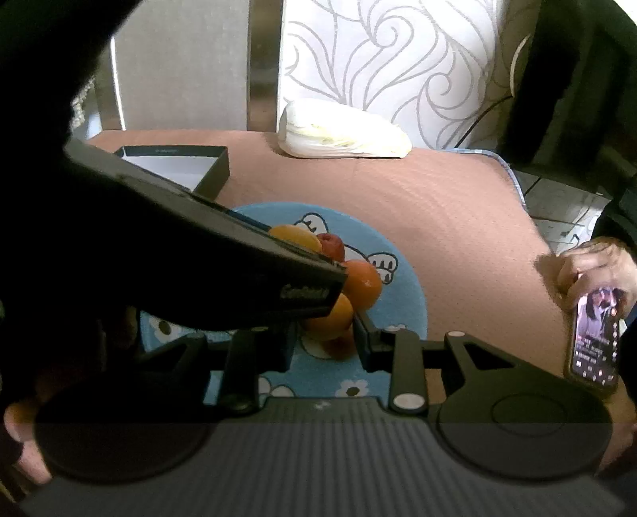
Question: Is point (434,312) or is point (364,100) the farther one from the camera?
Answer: Point (364,100) is the farther one.

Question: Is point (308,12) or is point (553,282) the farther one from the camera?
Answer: Point (308,12) is the farther one.

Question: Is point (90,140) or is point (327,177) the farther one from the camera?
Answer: Point (90,140) is the farther one.

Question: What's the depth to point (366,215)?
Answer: Roughly 32.5cm.

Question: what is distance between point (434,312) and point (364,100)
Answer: Roughly 45.7cm in a straight line.

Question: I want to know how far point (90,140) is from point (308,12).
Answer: They're about 49.3cm apart.

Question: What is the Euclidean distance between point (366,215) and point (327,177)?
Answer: About 8.4cm apart.

